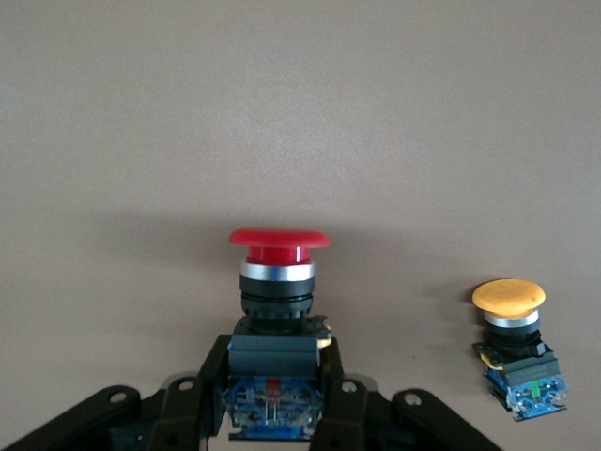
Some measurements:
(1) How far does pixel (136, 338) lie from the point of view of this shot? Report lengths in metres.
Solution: 0.240 metres
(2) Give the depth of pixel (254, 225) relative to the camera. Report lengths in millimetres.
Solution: 233 millimetres
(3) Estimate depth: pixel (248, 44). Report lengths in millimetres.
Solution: 221 millimetres
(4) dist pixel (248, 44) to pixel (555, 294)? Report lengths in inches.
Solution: 10.1 inches
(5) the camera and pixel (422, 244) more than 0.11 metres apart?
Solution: yep
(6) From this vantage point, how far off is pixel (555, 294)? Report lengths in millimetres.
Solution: 241 millimetres
